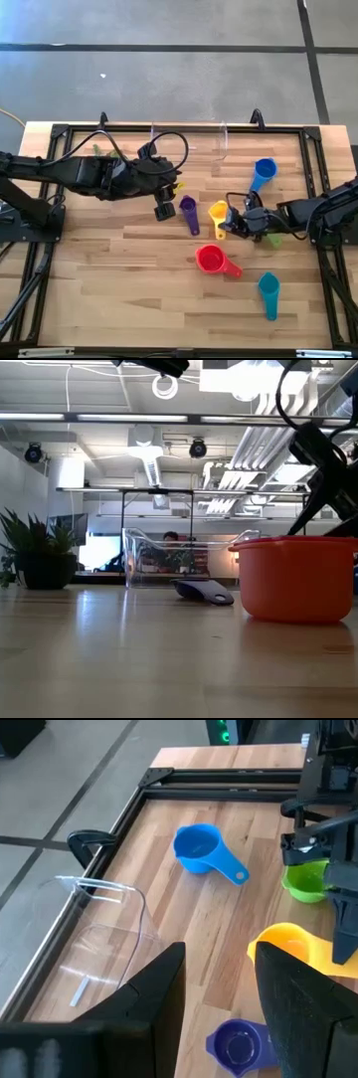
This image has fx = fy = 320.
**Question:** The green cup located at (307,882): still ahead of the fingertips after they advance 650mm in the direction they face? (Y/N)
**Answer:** N

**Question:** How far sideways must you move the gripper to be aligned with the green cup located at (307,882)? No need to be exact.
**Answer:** About 146mm right, I think.

